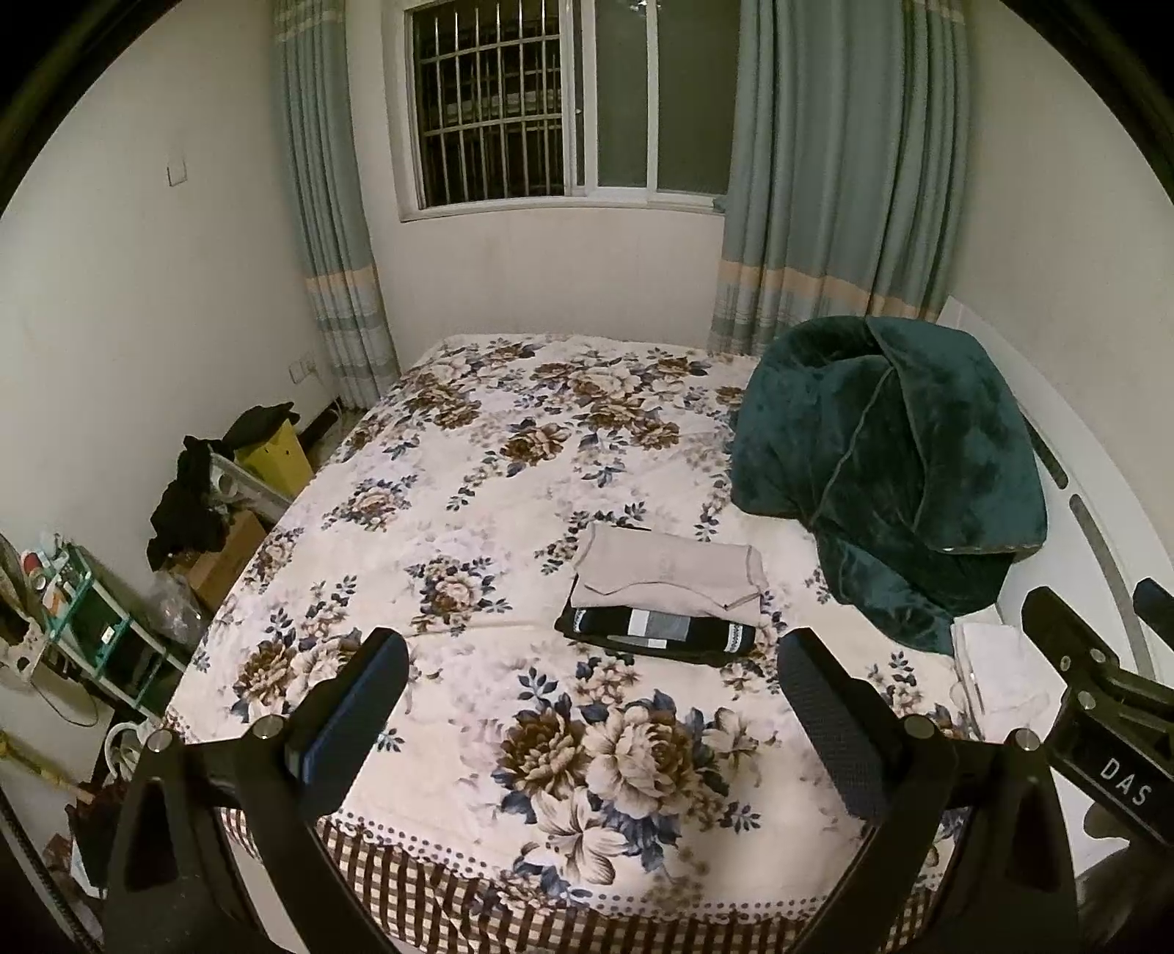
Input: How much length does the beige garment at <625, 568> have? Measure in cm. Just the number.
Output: 32.0
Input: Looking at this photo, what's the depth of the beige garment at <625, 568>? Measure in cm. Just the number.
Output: 72.8
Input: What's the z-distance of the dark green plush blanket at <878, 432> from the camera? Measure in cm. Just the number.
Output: 82.5
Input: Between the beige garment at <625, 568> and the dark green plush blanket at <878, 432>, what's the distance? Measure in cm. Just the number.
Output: 62.8
